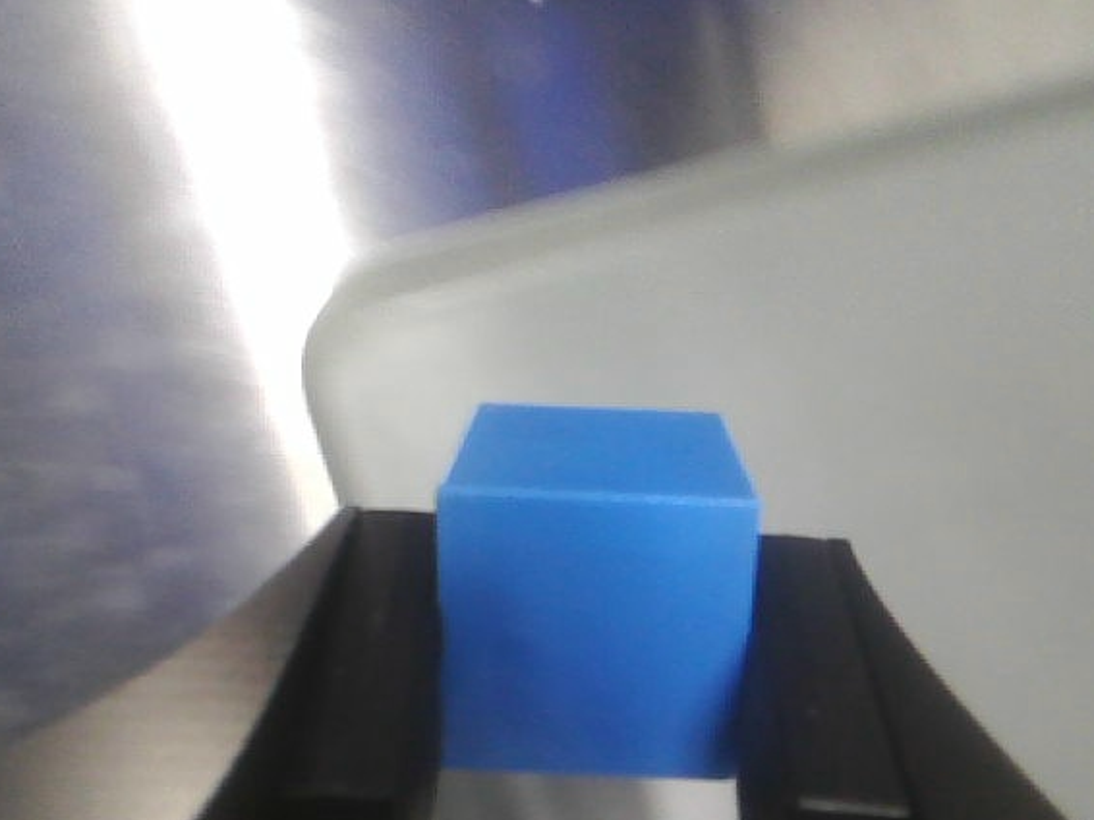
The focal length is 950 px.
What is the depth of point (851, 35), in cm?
34.1
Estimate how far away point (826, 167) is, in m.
0.318
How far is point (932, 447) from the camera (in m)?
0.284
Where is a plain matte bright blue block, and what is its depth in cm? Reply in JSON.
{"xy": [598, 528], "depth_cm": 9.6}
